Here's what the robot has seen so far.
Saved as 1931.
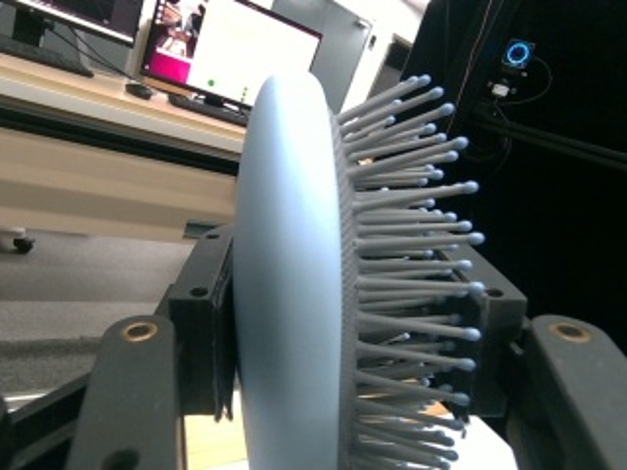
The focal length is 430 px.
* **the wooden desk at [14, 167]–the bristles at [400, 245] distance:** 125.3 cm
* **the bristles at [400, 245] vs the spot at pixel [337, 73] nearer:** the bristles at [400, 245]
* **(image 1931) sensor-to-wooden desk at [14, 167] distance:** 104.2 cm
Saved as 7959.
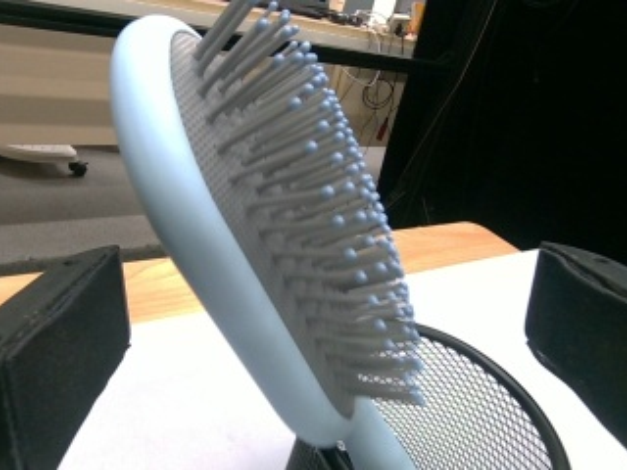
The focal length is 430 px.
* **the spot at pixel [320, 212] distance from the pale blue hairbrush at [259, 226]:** 1.3 cm
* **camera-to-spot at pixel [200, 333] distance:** 28.1 cm
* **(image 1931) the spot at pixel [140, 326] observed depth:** 7.1 cm
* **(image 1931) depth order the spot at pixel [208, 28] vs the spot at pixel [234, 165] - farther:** the spot at pixel [208, 28]
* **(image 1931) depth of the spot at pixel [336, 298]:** 6.9 cm
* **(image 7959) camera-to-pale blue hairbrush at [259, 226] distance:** 8.7 cm
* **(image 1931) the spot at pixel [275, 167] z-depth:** 7.3 cm
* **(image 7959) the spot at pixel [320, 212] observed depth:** 9.0 cm
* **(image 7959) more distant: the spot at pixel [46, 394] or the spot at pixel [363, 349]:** the spot at pixel [363, 349]
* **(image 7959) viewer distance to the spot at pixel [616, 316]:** 7.6 cm
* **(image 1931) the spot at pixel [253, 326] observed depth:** 7.3 cm
